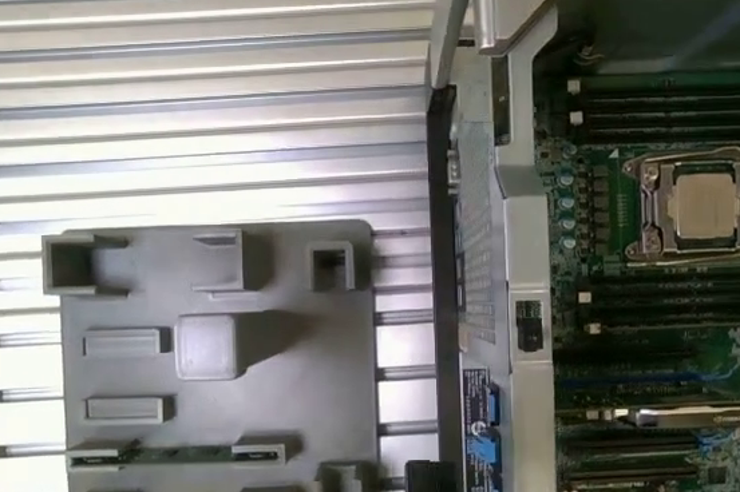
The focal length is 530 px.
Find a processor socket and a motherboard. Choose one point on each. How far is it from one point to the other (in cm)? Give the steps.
Processor socket: at (700, 197), depth ≈ 34.5 cm
Motherboard: at (681, 177), depth ≈ 34.5 cm
Offset across the image ≈ 1.8 cm
Depth offset = 34.5 - 34.5 = 0.0 cm
Total distance = sqrt(offset across the image^2 + depth offset^2) = sqrt(1.8^2 + 0.0^2) = 1.8 cm
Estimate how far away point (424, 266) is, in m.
0.372
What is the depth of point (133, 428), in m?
0.365
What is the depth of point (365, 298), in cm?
36.9
